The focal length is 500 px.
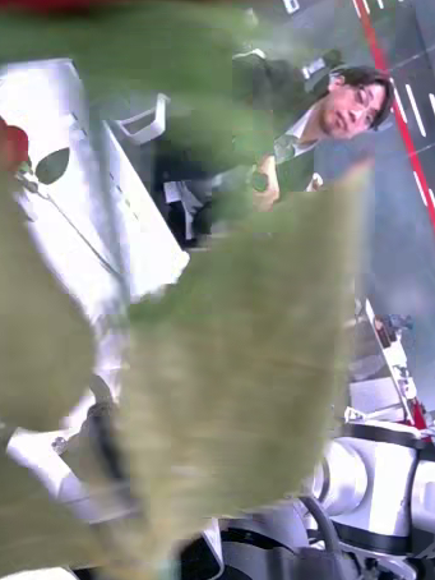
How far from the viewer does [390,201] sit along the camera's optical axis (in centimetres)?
528.3

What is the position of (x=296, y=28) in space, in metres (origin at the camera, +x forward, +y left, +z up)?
(5.051, -0.787, 2.593)

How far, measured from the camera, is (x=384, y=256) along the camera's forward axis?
5.446 m

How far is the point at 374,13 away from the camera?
487.2cm

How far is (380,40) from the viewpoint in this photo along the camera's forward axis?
4927mm

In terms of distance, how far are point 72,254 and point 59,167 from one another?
5.17 inches

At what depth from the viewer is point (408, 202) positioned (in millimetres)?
5261

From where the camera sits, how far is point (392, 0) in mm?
4807

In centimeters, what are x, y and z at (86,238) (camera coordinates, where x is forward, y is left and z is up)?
(78.7, 20.4, 8.0)

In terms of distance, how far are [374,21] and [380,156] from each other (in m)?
1.268

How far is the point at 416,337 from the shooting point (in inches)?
221.42

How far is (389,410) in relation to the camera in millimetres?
5516

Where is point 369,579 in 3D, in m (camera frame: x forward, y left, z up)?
(1.390, -0.440, -0.839)

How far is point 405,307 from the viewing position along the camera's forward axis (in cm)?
556.0
